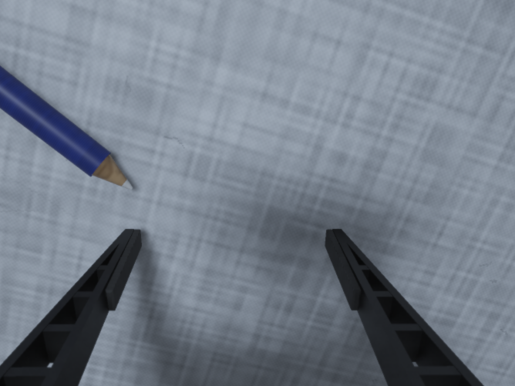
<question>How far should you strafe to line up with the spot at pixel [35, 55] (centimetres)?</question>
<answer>Probably 6.0 centimetres left.</answer>
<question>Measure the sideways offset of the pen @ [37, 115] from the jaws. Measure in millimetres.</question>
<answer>I'd say 58 millimetres left.</answer>
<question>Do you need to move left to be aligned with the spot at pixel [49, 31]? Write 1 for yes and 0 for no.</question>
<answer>1</answer>
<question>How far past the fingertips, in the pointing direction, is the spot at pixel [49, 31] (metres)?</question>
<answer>Estimated 0.009 metres.</answer>
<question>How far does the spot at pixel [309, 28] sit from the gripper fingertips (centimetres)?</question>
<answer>About 7.0 centimetres.</answer>
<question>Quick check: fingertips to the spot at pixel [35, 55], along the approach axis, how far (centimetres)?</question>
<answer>It's 0.9 centimetres.</answer>
